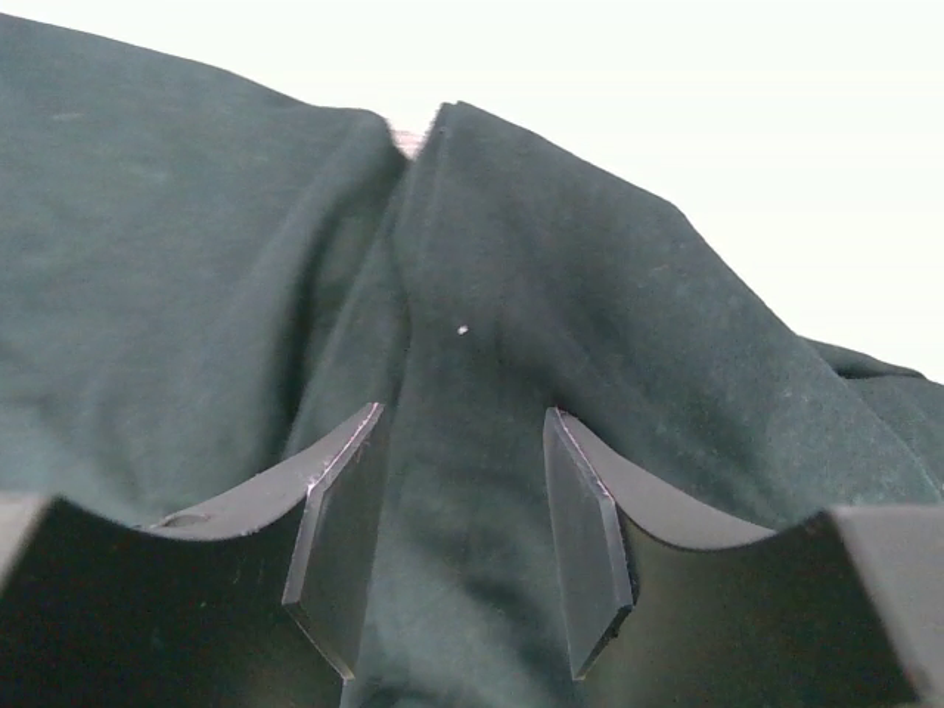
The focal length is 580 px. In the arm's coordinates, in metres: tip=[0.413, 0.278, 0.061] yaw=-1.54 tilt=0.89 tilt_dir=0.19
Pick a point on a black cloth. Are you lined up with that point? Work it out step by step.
Black cloth: pixel (233, 269)
Where the gripper would land if lowered straight down: (468, 419)
Error right in the picture: about -0.077 m
Error up in the picture: about 0.043 m
Picture right, in the arm's axes = (cos(yaw), sin(yaw)) = (cos(-1.54), sin(-1.54)) = (0.031, -1.000)
Picture up, in the arm's axes = (-sin(yaw), cos(yaw)) = (1.000, 0.031)
Move = error right * picture right + error up * picture up = -0.077 * (0.031, -1.000) + 0.043 * (1.000, 0.031) = (0.041, 0.078) m
Goal = tip + move = (0.413, 0.278) + (0.041, 0.078) = (0.454, 0.356) m
Distance to move = sqrt(0.041^2 + 0.078^2) = 0.088 m
Lined up (within 0.02 m)? 0.088 >= 0.02, so no
